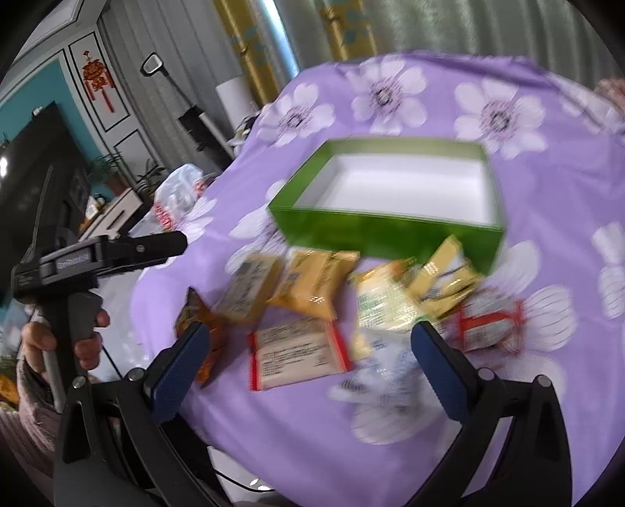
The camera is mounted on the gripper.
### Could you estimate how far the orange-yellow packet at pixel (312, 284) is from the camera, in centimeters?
Approx. 23.8 cm.

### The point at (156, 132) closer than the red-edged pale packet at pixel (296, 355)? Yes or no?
No.

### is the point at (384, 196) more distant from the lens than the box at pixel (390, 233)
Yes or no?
Yes.

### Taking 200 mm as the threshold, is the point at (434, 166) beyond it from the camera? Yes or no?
Yes.

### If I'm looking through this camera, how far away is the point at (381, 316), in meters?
Approx. 0.205 m.

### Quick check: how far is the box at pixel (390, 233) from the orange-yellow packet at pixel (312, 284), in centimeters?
Approx. 9.4 cm.

